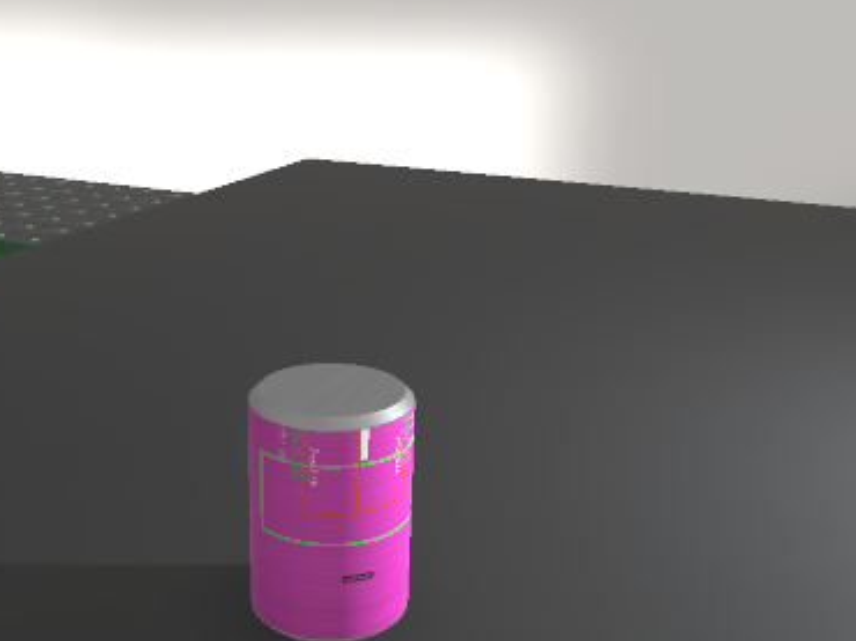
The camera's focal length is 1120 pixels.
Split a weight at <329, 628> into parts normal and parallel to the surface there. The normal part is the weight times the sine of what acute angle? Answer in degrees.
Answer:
2°
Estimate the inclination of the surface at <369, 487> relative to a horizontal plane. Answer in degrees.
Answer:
90°
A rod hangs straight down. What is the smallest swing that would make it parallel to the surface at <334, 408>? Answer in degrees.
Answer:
88°
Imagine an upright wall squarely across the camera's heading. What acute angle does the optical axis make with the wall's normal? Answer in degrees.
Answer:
17°
